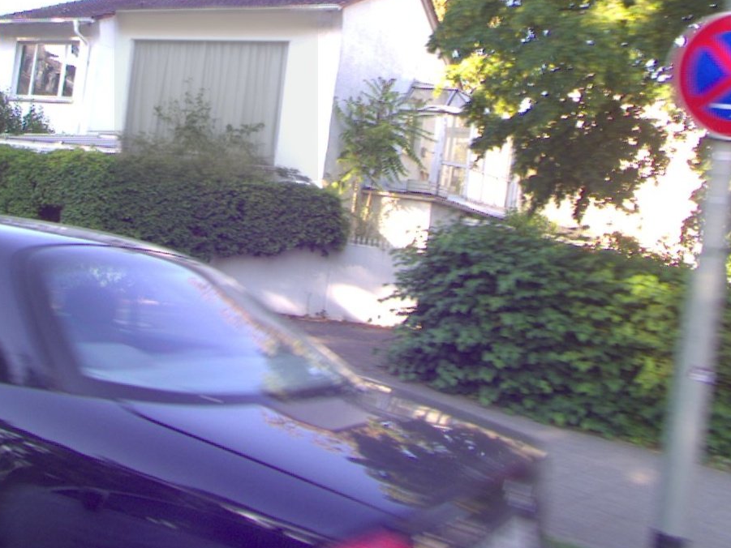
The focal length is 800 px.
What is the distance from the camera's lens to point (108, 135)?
17918 millimetres

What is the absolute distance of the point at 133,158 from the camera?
1296 cm

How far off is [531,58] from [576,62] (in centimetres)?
49

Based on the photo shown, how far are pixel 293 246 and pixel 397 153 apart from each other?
416cm

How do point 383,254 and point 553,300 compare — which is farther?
point 383,254

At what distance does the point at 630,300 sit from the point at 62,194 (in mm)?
9002

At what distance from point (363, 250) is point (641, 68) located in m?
7.81

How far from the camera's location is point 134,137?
18084 millimetres

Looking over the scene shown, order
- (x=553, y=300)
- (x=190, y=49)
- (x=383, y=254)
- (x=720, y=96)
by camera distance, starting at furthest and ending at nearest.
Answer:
(x=190, y=49), (x=383, y=254), (x=553, y=300), (x=720, y=96)

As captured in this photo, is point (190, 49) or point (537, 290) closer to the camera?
point (537, 290)

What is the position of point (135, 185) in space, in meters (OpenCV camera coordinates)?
(-3.80, -1.41, 12.79)

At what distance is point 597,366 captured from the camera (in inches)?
353

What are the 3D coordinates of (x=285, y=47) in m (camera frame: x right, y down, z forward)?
(-1.84, -4.93, 17.77)

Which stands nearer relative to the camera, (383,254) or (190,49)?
(383,254)

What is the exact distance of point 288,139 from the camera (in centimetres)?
1769

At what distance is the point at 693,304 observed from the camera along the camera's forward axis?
860 centimetres

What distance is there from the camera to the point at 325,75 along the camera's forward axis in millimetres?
17302

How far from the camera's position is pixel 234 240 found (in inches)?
551

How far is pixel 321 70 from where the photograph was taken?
17.3 meters

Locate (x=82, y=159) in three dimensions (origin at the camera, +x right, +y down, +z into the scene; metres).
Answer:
(-4.75, -1.84, 12.84)

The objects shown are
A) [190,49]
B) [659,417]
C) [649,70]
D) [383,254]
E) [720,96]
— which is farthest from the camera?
[190,49]

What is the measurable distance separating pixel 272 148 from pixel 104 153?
4539 mm

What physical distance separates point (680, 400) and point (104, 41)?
51.8ft
